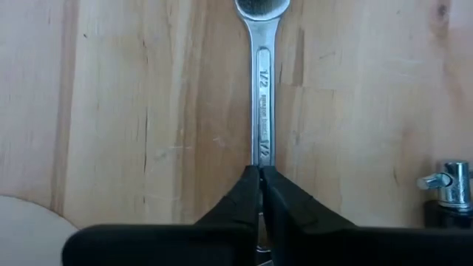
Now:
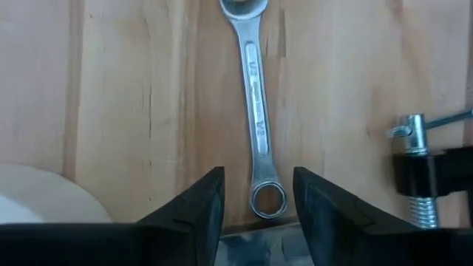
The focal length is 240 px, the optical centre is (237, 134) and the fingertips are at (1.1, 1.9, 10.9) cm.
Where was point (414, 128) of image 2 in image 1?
[455, 178]
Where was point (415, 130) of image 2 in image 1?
[457, 180]
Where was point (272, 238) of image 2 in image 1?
out of view
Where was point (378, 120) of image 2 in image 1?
[408, 167]
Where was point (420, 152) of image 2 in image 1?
[461, 208]
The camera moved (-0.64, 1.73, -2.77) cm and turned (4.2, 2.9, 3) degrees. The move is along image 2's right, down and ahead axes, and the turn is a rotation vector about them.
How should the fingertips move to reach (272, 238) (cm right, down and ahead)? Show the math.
Same point in image 1: out of view, so can't triangulate
Depth ≈ 11.9 cm
Right of the camera = (x - centre x) * depth / focal length = (272 - 237) * 11.9 / 240 = 1.7 cm
Down from the camera = (y - centre y) * depth / focal length = (238 - 134) * 11.9 / 240 = 5.2 cm
Offset = (right, down, depth) - fingertips = (1.7, 5.2, 11.9) - (1.1, 1.9, 10.9) = (0.6, 3.3, 1.0) cm
Would closing now pinch that exact spot? no
